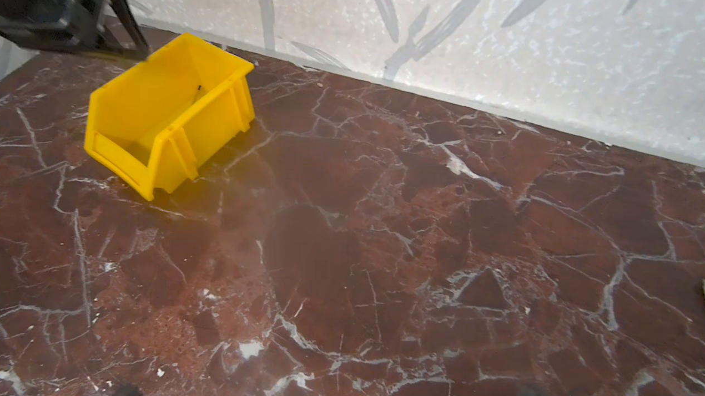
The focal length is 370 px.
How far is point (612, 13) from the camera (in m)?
0.397
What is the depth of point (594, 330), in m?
0.328
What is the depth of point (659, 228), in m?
0.383
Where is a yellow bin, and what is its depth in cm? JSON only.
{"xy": [166, 109], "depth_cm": 49.6}
